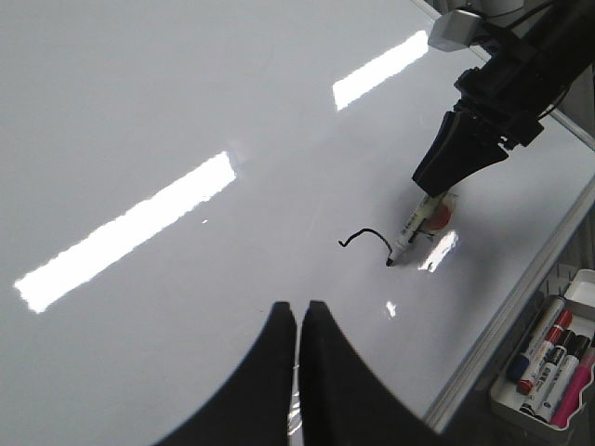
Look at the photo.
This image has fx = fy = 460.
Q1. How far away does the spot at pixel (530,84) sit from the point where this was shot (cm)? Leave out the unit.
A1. 34.6

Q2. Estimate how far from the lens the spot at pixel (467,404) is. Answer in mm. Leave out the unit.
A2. 379

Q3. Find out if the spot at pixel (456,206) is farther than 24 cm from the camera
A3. yes

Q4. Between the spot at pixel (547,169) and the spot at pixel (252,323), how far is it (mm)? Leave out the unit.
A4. 429

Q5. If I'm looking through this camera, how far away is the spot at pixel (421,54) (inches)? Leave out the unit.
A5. 24.5

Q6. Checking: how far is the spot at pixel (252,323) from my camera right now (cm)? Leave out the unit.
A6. 36.6

